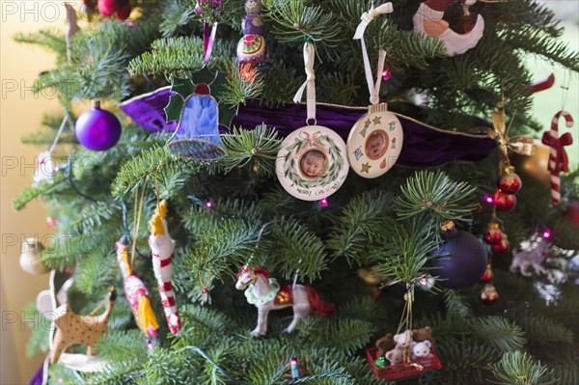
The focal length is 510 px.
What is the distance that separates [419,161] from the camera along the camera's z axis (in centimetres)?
72

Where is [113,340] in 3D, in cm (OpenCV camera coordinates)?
(-28, 24, 82)

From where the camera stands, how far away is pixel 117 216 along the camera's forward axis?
83 centimetres

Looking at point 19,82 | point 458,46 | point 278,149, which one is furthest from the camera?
point 19,82

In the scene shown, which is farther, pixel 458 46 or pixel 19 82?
pixel 19 82

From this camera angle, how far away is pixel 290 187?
0.61 m

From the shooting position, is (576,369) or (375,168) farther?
(576,369)

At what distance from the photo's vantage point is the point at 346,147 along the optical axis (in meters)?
0.62

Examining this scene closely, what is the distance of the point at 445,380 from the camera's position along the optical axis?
72cm

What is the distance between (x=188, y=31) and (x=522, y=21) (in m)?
0.50

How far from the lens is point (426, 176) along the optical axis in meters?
0.58

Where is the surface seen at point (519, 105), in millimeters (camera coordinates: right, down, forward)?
(317, -120, 700)

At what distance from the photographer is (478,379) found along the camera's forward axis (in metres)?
0.72

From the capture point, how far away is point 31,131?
1111mm

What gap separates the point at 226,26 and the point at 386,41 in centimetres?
25

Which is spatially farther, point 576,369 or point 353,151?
point 576,369

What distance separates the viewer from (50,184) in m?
0.86

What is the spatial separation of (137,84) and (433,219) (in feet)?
1.68

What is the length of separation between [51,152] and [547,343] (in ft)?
2.99

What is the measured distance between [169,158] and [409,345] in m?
0.39

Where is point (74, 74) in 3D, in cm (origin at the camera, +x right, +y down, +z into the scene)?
(-32, -17, 75)

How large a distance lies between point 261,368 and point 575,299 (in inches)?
23.3

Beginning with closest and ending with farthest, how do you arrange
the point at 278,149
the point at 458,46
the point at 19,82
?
the point at 278,149, the point at 458,46, the point at 19,82
